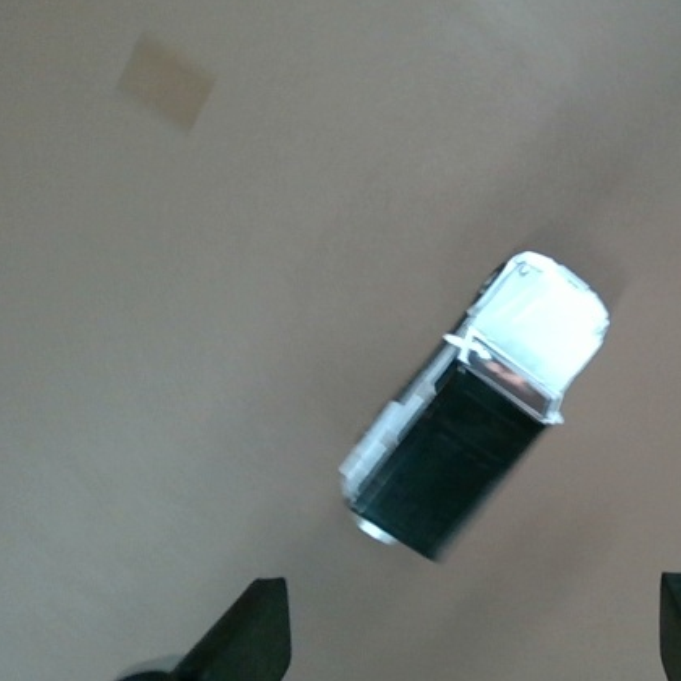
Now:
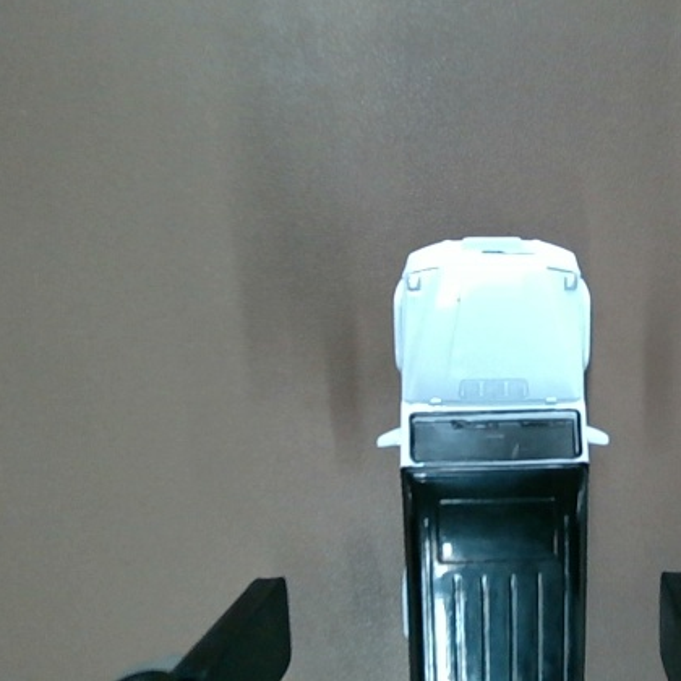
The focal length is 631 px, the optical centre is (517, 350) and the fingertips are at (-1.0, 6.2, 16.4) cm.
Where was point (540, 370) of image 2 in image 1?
[550, 363]
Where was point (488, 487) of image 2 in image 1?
[491, 400]
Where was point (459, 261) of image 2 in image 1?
[552, 276]
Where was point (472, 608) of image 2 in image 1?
[435, 460]
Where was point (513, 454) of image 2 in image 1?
[513, 392]
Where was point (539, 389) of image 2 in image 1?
[543, 371]
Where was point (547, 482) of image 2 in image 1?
[520, 418]
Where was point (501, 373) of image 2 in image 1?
[530, 349]
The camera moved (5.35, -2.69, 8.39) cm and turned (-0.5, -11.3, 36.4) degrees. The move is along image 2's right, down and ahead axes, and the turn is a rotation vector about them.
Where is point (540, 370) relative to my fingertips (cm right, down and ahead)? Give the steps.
In image 1: (550, 363)
Lens distortion: small
Corrected for the turn = (550, 363) rotated by (0.5, 11.3, -36.4) degrees = (669, 296)
Parallax in x = 669 - 540 = 129 px
Pixels from centre = 669 - 517 = 152 px
Depth = (focal length · move right - pixels from centre · move ahead) / parallax = (631 · 5.35 - 152 · 8.39) / 129 = (3375.85 - 1275.28) / 129 = 2100.57 / 129 = 16.3 cm
Right of the camera = (x - centre x) · depth / focal length = (540 - 517) · 16.3 / 631 = 0.6 cm
Down from the camera = (y - centre y) · depth / focal length = (370 - 350) · 16.3 / 631 = 0.5 cm
Offset = (right, down, depth) - fingertips = (0.6, 0.5, 16.3) - (-1.0, 6.2, 16.4) = (1.6, -5.7, -0.1) cm
Between the fingers? no
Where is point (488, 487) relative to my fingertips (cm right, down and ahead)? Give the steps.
In image 1: (491, 400)
Lens distortion: small
Corrected for the turn = (491, 400) rotated by (0.5, 11.3, -36.4) degrees = (642, 363)
Parallax in x = 642 - 488 = 154 px
Pixels from centre = 642 - 517 = 125 px
Depth = (focal length · move right - pixels from centre · move ahead) / parallax = (631 · 5.35 - 125 · 8.39) / 154 = (3375.85 - 1048.75) / 154 = 2327.1 / 154 = 15.1 cm
Right of the camera = (x - centre x) · depth / focal length = (488 - 517) · 15.1 / 631 = -0.7 cm
Down from the camera = (y - centre y) · depth / focal length = (487 - 350) · 15.1 / 631 = 3.3 cm
Offset = (right, down, depth) - fingertips = (-0.7, 3.3, 15.1) - (-1.0, 6.2, 16.4) = (0.3, -2.9, -1.3) cm
Between the fingers? no
